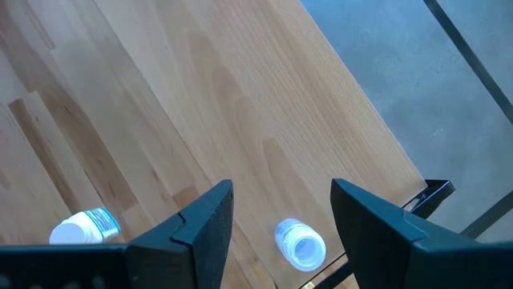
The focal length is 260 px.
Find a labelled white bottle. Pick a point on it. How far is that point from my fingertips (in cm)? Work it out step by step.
Where the fingertips would meet: pixel (286, 190), depth ≈ 10.9 cm
Labelled white bottle: pixel (91, 227), depth ≈ 31.6 cm
Ahead = object depth − fingertip depth = 31.6 − 10.9 = 20.7 cm
Right of the fingertips ≈ -21.8 cm
Down from the fingertips ≈ 8.2 cm
Total distance = √(ahead² + right² + down²) = √(20.7² + (-21.8)² + 8.2²) = 31.2 cm
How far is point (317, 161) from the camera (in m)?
0.277
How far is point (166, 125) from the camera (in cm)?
40.9
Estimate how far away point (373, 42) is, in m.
1.440
